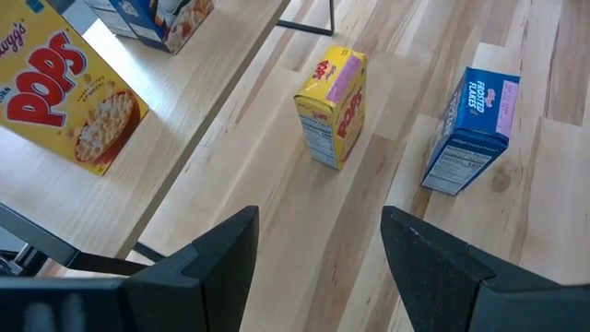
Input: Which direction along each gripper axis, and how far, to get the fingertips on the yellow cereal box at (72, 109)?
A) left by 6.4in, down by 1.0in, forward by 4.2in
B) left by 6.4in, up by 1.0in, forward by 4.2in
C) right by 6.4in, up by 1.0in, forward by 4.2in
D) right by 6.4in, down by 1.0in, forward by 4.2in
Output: B)
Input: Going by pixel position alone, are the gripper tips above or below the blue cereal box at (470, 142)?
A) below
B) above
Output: A)
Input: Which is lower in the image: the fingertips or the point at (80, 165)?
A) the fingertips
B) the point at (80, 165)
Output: A)
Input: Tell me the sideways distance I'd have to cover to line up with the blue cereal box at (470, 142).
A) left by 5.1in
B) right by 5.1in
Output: B)
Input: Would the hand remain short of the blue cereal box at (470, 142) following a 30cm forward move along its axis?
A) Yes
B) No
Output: B)
